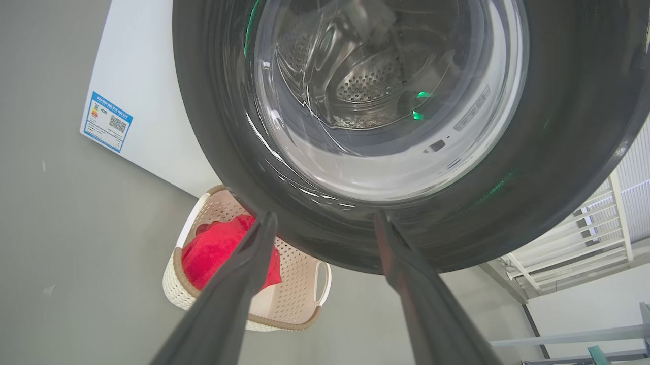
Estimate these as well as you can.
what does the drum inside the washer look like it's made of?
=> Shiny perforated metal
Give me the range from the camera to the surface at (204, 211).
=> 431 mm
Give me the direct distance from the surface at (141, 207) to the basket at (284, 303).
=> 367 mm
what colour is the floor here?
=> The floor is grey.
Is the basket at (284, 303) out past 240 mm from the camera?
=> yes
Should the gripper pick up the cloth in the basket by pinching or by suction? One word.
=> Pinching
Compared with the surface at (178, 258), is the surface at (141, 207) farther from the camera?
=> yes
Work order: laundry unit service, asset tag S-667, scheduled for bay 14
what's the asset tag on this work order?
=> The asset tag is S-667.
